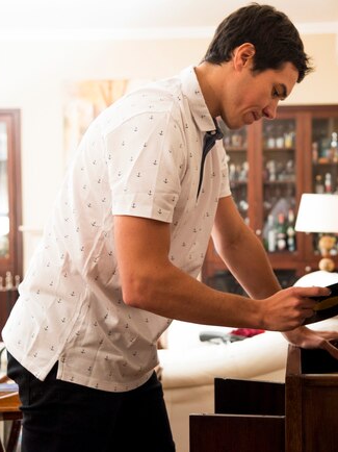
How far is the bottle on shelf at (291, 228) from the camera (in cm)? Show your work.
Edges: (290, 210), (291, 252)
True size ≈ 36.5 cm
Apparent size = √((291 - 290)² + (252 - 210)²) = 42 px
Focal length ≈ 670 px
Distance from the camera = focal length × true size / apparent size = 670 × 36.5 / 42 = 582.3 cm
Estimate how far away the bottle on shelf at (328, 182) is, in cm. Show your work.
Edges: (328, 172), (328, 193)
True size ≈ 18.2 cm
Apparent size = 193 - 172 = 21 px
Distance from the camera = focal length × true size / apparent size = 670 × 18.2 / 21 = 580.7 cm
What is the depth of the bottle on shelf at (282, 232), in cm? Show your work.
Edges: (282, 213), (282, 251)
True size ≈ 33.0 cm
Apparent size = 251 - 213 = 38 px
Distance from the camera = focal length × true size / apparent size = 670 × 33.0 / 38 = 581.8 cm
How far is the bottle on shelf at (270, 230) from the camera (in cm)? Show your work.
Edges: (271, 213), (269, 252)
True size ≈ 33.7 cm
Apparent size = √((271 - 269)² + (252 - 213)²) = 39 px
Distance from the camera = focal length × true size / apparent size = 670 × 33.7 / 39 = 578.9 cm
